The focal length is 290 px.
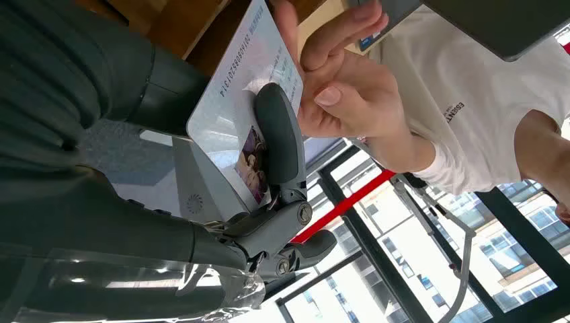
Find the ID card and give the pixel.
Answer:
[236,111]

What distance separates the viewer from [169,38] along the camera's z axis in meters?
0.229
